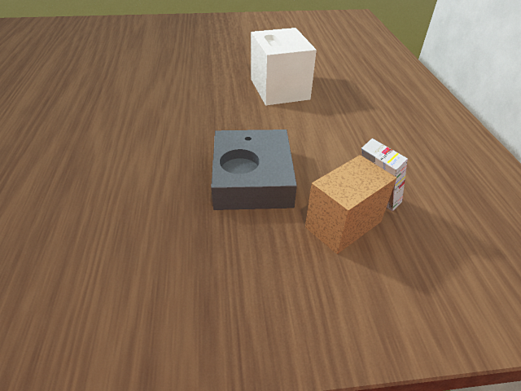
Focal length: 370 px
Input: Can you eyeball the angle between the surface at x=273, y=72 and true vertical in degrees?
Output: 0
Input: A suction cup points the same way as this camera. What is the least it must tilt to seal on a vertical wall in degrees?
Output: 44
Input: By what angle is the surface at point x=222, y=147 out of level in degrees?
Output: 0
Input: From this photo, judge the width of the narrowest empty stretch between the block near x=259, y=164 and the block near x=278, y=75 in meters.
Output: 0.113
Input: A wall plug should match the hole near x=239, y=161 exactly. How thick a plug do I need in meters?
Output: 0.044
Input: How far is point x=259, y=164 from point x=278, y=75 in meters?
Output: 0.188
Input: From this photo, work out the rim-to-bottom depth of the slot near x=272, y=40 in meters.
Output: 0.008
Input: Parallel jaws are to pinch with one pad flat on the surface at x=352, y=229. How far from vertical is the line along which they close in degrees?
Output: 90
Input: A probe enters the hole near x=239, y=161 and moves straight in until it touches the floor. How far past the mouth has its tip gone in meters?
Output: 0.013
